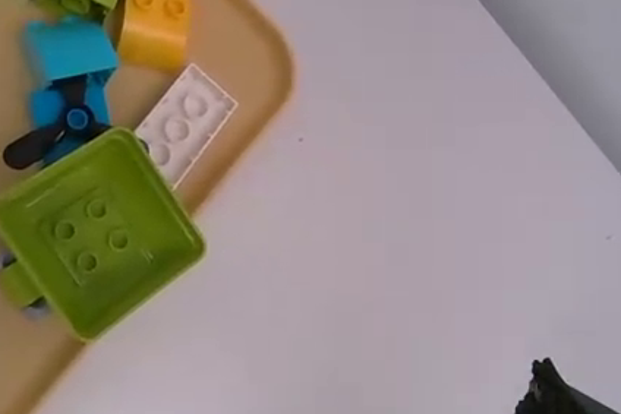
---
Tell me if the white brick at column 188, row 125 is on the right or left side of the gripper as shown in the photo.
left
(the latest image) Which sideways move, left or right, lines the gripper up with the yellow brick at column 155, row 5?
left
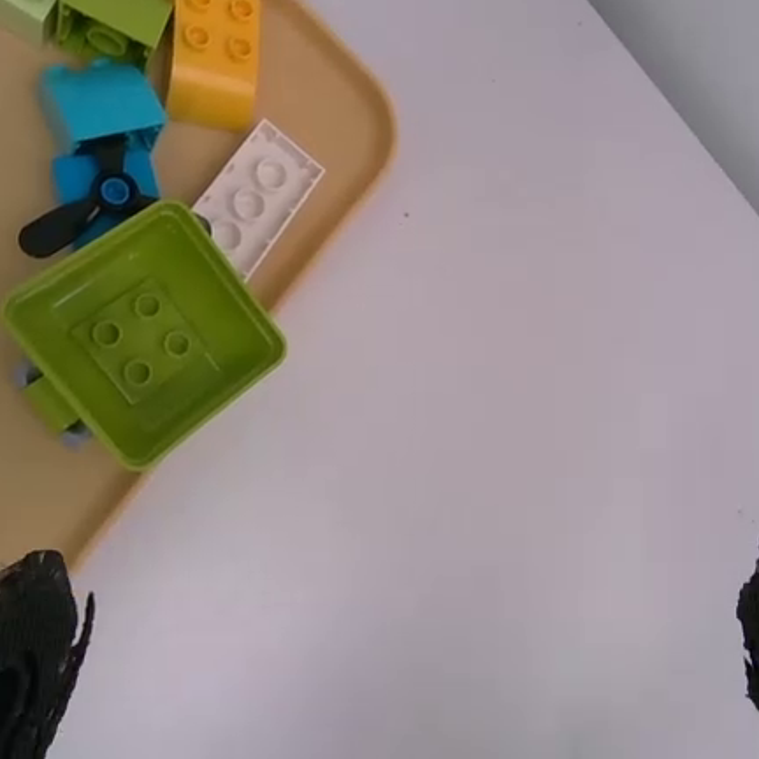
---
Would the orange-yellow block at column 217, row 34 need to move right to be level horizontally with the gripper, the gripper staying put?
yes
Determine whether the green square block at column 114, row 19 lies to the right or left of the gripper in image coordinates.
left
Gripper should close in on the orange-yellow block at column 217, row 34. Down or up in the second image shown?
up
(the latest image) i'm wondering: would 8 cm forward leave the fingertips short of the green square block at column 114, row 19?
yes
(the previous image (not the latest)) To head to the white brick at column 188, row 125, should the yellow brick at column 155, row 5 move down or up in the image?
down
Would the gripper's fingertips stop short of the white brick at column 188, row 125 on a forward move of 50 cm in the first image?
no
